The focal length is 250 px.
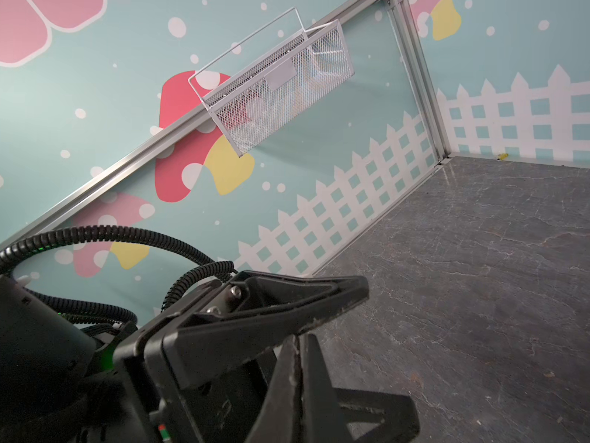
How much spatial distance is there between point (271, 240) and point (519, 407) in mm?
498

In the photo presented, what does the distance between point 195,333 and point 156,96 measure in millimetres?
524

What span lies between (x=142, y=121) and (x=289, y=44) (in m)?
0.325

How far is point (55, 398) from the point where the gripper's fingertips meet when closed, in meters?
0.120

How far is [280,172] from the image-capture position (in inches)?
23.41

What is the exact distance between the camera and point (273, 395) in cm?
6.7

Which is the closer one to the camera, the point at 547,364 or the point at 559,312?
the point at 547,364

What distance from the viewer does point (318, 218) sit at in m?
0.661

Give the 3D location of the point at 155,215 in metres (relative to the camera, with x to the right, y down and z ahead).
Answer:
(-0.297, -0.013, 0.539)

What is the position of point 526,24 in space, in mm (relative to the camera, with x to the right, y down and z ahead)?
(394, -314, 398)

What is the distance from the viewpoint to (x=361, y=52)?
57.3 centimetres

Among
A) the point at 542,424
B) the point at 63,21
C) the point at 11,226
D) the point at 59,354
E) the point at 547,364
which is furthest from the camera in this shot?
the point at 11,226

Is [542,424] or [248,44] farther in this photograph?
[248,44]

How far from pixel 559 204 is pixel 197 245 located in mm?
689

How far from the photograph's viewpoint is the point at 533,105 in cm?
45.7

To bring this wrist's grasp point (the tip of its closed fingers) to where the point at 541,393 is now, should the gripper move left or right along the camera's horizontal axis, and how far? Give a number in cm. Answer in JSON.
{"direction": "right", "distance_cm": 25.9}

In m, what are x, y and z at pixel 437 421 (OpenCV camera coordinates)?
(0.166, 0.217, 0.293)

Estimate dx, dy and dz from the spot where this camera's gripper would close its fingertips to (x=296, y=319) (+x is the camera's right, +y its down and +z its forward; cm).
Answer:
(-0.1, -1.2, 0.1)

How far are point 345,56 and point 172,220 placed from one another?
1.516 feet

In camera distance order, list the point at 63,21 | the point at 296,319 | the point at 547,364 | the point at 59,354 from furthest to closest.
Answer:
the point at 63,21
the point at 547,364
the point at 59,354
the point at 296,319

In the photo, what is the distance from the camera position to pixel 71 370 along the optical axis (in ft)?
0.429

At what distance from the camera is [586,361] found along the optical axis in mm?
258

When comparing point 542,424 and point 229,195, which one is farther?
point 229,195

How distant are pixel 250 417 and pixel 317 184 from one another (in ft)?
1.795

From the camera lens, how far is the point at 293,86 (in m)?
0.401

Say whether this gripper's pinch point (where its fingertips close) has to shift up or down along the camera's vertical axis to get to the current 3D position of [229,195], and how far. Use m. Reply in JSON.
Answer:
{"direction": "up", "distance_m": 0.104}

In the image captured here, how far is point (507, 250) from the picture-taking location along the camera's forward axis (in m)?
0.386
